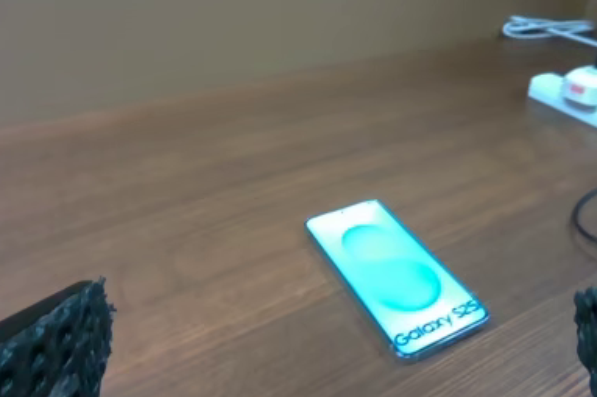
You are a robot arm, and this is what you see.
Relative to the gripper, how far over to the left or right is the phone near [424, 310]? Round it. Tell me briefly.

Maybe 5 centimetres to the right.

How much more must the gripper move forward for its fingers to be level with the phone? Round it. Tell me briefly.

Close to 17 centimetres.

